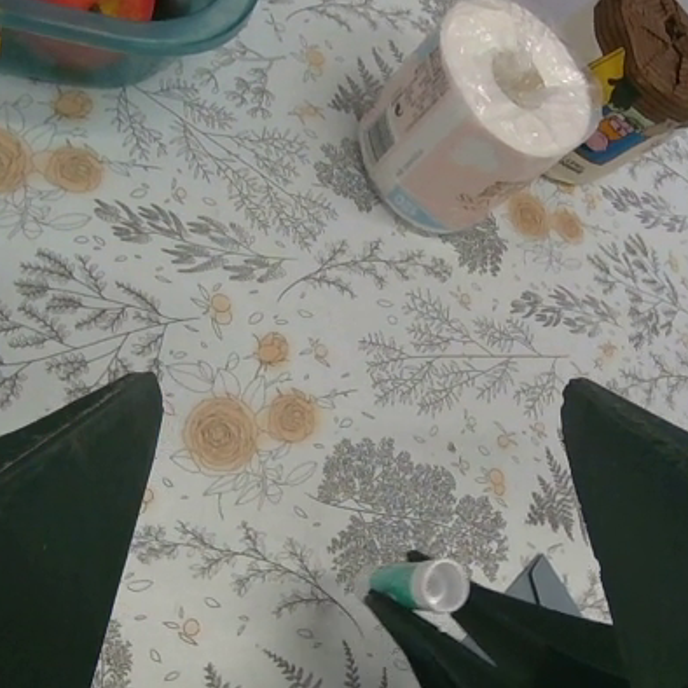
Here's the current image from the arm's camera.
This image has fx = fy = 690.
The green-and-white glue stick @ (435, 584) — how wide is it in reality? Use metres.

0.017

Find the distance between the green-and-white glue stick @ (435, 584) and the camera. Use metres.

0.261

